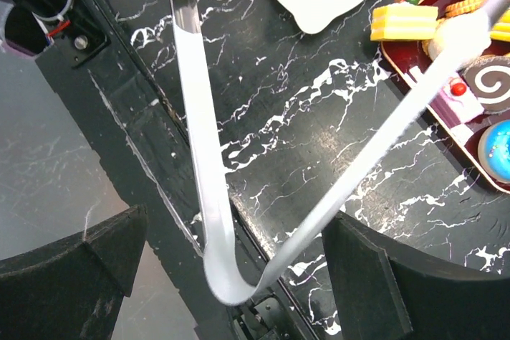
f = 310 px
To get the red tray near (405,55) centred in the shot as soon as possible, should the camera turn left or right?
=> right
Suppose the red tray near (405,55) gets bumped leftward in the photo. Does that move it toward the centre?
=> yes
